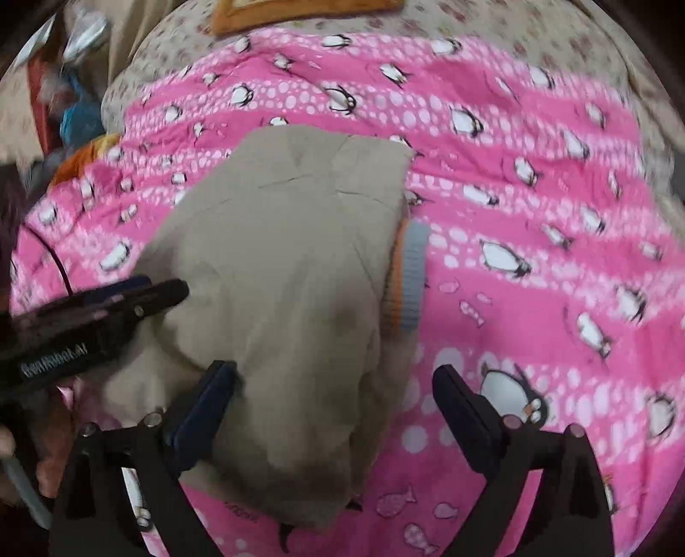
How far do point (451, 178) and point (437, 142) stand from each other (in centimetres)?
5.5

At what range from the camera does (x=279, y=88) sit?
0.328 meters

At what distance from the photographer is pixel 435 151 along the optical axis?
305 mm

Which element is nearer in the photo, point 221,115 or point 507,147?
point 507,147

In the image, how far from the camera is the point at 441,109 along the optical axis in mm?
277

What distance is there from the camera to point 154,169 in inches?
16.30

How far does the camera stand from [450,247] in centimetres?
20.1

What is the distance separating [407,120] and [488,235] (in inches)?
8.15

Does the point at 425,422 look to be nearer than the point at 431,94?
Yes

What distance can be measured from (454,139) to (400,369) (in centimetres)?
32.9

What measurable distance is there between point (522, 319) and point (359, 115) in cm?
33.2

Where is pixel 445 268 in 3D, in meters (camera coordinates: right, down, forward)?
(0.085, -0.018, 0.183)

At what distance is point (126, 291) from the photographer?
105 millimetres

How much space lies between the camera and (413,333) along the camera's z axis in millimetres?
134

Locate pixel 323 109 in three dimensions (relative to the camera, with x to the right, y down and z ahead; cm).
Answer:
(-1.3, -27.5, 32.5)

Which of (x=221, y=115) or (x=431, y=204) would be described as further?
(x=221, y=115)

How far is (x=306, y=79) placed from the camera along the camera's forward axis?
12.31 inches
